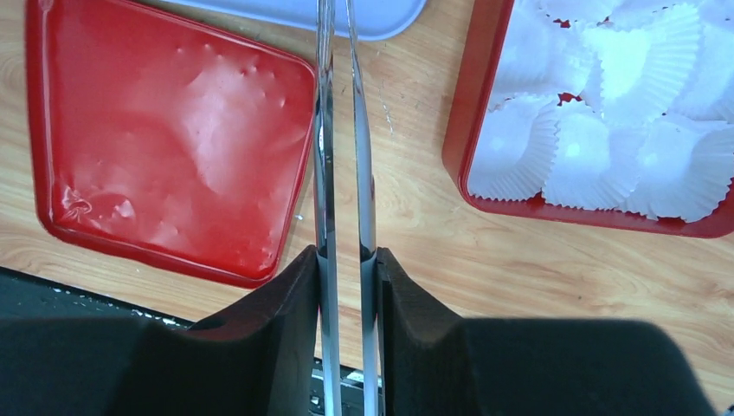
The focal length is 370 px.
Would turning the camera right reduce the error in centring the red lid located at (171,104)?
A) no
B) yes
A
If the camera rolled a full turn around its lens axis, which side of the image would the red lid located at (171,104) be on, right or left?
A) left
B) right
A
